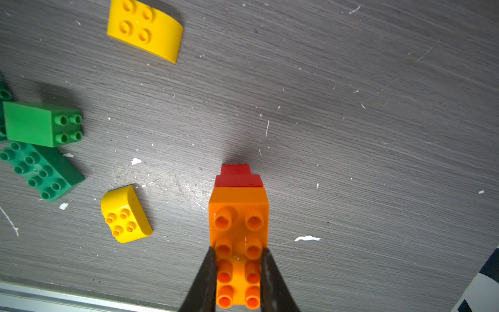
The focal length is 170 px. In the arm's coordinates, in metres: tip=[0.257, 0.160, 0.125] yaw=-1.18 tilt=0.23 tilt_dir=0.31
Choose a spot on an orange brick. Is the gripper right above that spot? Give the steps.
Orange brick: pixel (239, 197)
Spot straight below the gripper: (241, 257)
Offset right in the image: about -0.002 m
Offset up in the image: about 0.032 m
Image right, in the arm's axes = (cos(yaw), sin(yaw)) = (cos(-1.18), sin(-1.18)) = (0.381, -0.925)
Image up, in the arm's axes = (-sin(yaw), cos(yaw)) = (0.925, 0.381)
Move = offset right * image right + offset up * image up = -0.002 * (0.381, -0.925) + 0.032 * (0.925, 0.381) = (0.029, 0.014) m
Goal = tip + move = (0.257, 0.160) + (0.029, 0.014) = (0.286, 0.174) m
Length of the move = sqrt(0.029^2 + 0.014^2) = 0.032 m
Lined up (within 0.02 m)? 0.032 >= 0.02, so no
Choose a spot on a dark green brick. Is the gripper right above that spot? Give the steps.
Dark green brick: pixel (40, 173)
Spot straight below the gripper: (241, 257)
Offset right in the image: about -0.195 m
Offset up in the image: about 0.017 m
Image right, in the arm's axes = (cos(yaw), sin(yaw)) = (cos(-1.18), sin(-1.18)) = (0.381, -0.925)
Image up, in the arm's axes = (-sin(yaw), cos(yaw)) = (0.925, 0.381)
Move = offset right * image right + offset up * image up = -0.195 * (0.381, -0.925) + 0.017 * (0.925, 0.381) = (-0.059, 0.187) m
Goal = tip + move = (0.257, 0.160) + (-0.059, 0.187) = (0.198, 0.347) m
Length of the move = sqrt((-0.059)^2 + 0.187^2) = 0.196 m
Lined up (within 0.02 m)? 0.196 >= 0.02, so no
